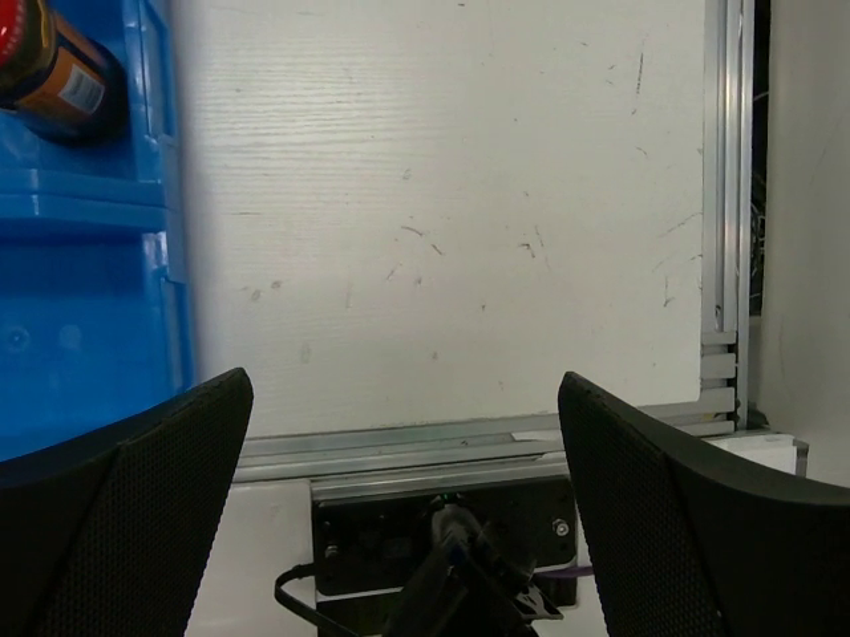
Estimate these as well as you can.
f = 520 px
**Question:** Should the TCP slide left or right to align with the red-capped bottle at 63,82? Tell me briefly.
**Answer:** Left, that's it.

**Question:** Going 420 mm along the direction the fingers point: short of the red-capped bottle at 63,82 still? Yes or no?
**Answer:** No

